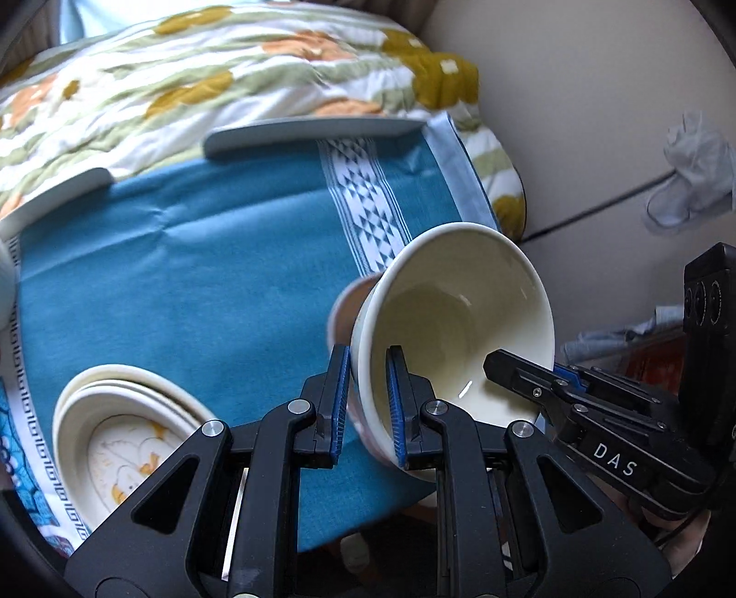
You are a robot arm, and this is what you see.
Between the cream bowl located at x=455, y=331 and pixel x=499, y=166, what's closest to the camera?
cream bowl located at x=455, y=331
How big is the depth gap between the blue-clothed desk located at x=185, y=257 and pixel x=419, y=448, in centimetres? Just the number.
14.1
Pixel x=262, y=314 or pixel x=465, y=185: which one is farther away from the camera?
pixel x=465, y=185
